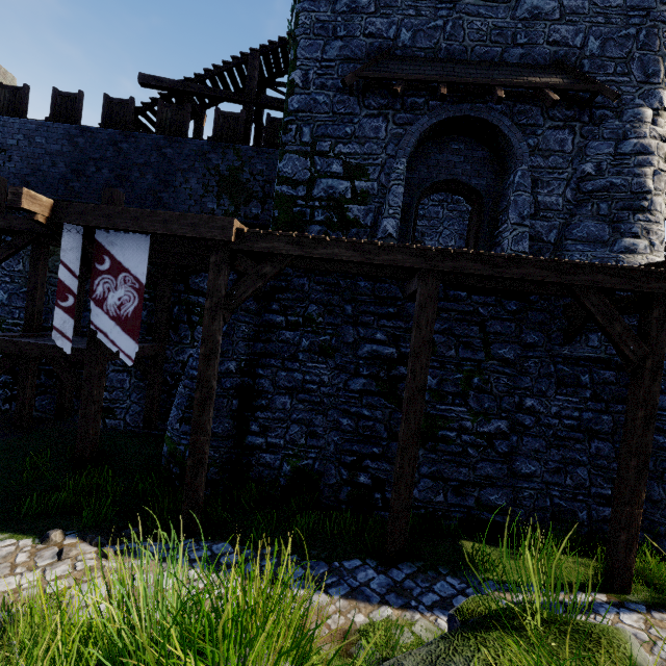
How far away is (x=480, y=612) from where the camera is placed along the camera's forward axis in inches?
134

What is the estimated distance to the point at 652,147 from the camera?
8164 millimetres

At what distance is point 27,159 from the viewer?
11.3 metres

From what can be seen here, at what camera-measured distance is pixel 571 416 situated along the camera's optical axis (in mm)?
7781

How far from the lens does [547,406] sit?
7934 mm

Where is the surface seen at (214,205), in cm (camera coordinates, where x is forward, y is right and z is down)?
(1130, -401, -433)

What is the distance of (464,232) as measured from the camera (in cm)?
1647

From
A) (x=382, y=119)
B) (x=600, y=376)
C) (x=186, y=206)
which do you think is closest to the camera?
(x=600, y=376)

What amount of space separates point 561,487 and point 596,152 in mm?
8168

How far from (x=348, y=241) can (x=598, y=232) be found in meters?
6.70

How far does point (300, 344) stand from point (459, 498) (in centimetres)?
526

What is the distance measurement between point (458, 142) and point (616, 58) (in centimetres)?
398

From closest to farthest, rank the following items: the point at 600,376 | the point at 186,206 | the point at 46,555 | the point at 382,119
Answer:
1. the point at 46,555
2. the point at 600,376
3. the point at 382,119
4. the point at 186,206

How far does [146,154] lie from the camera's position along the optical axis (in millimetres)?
11273

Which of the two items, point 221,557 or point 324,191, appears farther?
point 324,191

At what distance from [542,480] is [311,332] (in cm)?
643

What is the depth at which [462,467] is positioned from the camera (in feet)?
25.8

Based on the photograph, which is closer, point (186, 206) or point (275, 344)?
point (275, 344)

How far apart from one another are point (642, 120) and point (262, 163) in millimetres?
10494

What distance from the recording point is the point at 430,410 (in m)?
8.07

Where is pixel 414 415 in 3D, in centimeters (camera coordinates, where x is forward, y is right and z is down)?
(613, 150, 152)

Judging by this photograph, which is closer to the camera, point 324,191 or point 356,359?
point 356,359

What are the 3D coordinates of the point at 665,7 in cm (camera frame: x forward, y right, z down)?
(825, 824, -806)
